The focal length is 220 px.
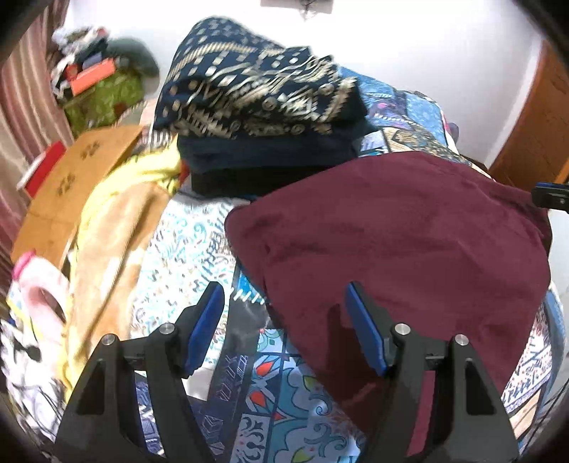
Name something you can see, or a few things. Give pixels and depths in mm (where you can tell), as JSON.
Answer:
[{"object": "cardboard box", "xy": [71, 178]}, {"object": "maroon garment", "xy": [398, 256], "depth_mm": 150}]

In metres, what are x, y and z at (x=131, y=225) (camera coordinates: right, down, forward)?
(-0.191, -0.005, 0.222)

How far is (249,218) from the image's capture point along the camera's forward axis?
8.74 inches

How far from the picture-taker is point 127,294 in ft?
0.648

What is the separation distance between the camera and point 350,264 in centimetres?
16.4

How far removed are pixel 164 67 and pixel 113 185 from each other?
1410 mm

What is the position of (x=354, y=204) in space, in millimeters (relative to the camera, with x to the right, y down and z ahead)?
(60, -22, 182)

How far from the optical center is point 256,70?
18.1cm

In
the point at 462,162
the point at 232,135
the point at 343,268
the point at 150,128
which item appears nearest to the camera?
the point at 343,268

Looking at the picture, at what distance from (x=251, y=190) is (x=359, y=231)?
178 millimetres

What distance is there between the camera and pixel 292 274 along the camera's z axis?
18.6 centimetres

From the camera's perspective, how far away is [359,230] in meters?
0.169

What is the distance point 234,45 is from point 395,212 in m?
0.253

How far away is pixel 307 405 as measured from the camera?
0.144m

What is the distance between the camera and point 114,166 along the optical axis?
15.84 inches

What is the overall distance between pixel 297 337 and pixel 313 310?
0.026 m

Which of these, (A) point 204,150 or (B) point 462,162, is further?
(B) point 462,162

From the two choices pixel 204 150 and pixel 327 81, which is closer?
pixel 327 81
